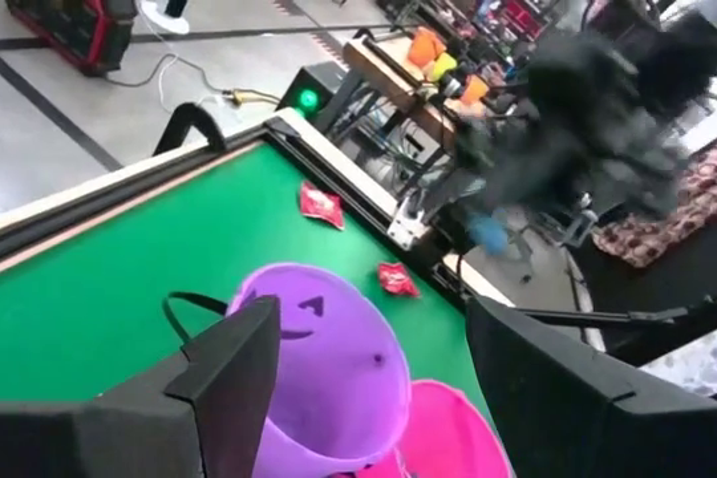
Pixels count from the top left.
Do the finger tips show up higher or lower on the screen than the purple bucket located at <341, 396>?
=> higher
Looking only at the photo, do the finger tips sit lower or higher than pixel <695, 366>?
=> higher
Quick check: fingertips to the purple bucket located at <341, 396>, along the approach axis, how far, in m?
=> 0.258 m
